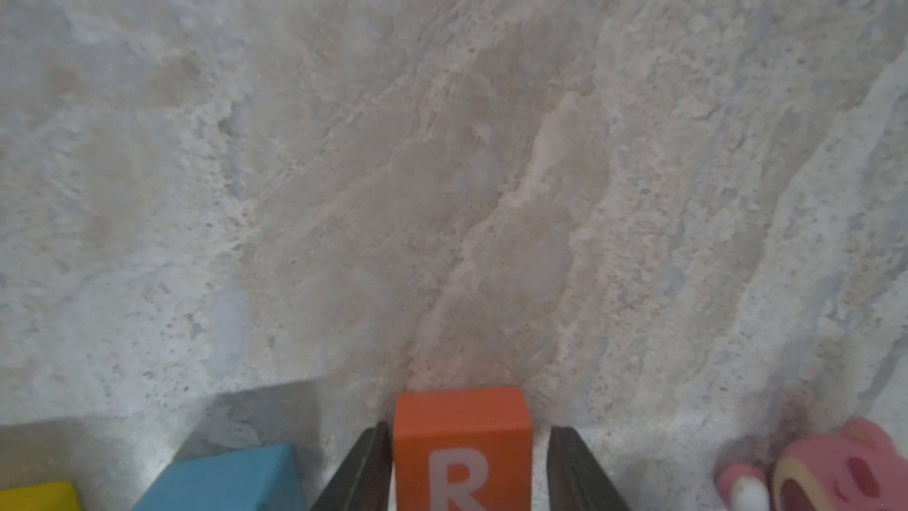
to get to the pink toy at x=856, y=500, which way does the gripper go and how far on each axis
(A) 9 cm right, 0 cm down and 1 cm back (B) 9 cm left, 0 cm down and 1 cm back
A
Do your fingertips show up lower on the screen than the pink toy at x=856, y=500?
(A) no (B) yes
A
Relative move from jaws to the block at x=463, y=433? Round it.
0 cm left, 1 cm up and 0 cm back
